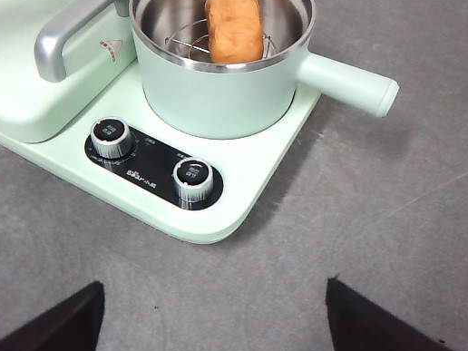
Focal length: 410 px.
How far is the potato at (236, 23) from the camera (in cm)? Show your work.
Actual span ≈ 4.6 cm
Endpoints: (207, 26), (260, 21)
Span in pixels = √((260 - 207)² + (26 - 21)²) = 53 px
Distance = focal length × actual span / span in pixels = 410 × 4.6 / 53 = 35.6 cm
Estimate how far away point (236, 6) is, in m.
0.35
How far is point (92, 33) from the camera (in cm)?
38.3
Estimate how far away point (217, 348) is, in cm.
33.3
